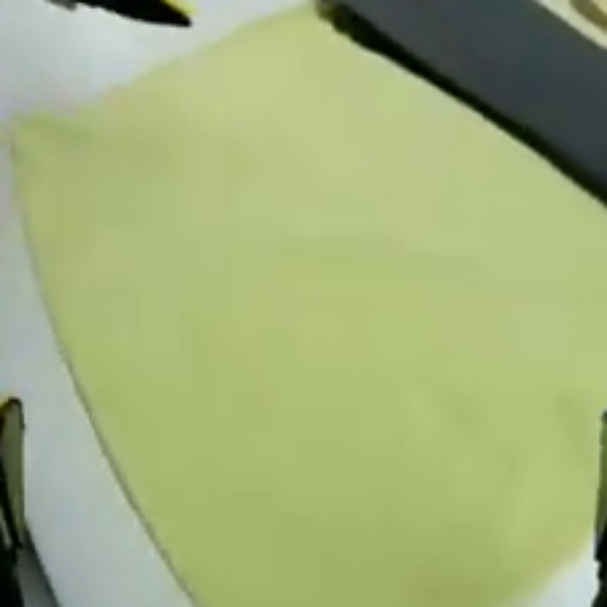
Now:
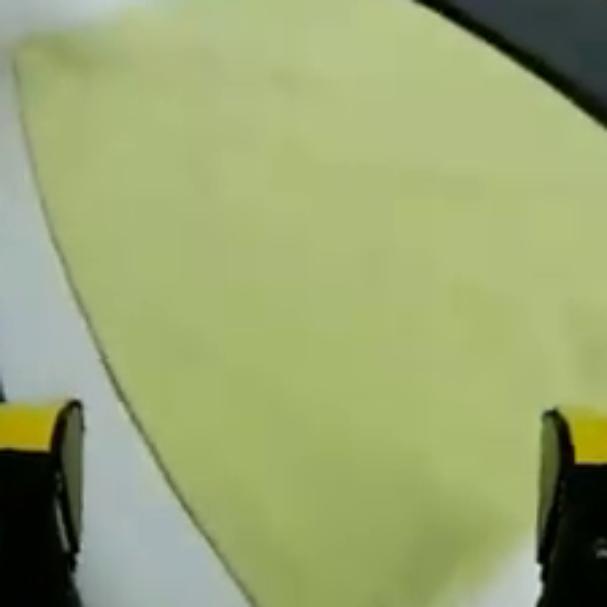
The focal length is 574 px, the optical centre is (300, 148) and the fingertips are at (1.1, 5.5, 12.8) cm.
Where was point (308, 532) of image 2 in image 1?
out of view
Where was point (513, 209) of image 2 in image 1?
[499, 289]
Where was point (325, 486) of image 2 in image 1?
[315, 571]
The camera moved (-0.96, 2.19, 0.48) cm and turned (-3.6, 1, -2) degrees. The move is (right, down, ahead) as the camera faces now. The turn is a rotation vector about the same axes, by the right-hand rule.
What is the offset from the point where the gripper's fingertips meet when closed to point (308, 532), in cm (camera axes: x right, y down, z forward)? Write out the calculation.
Same point in image 1: out of view, so can't triangulate
Depth by eye ~ 13.6 cm
Right of the camera ~ 0.2 cm
Down from the camera ~ 10.9 cm
Offset = (right, down, depth) - fingertips = (0.2, 10.9, 13.6) - (1.1, 5.5, 12.8) = (-0.9, 5.4, 0.8) cm
Is that point where the fingertips would close? no
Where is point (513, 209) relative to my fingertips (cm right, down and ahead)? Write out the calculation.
Same point in image 1: (499, 289)
Lens distortion: too large to triangulate
Depth by eye ~ 21.5 cm
Right of the camera ~ 8.4 cm
Down from the camera ~ 2.4 cm
Offset = (right, down, depth) - fingertips = (8.4, 2.4, 21.5) - (1.1, 5.5, 12.8) = (7.3, -3.1, 8.7) cm
Is that point where the fingertips would close? no
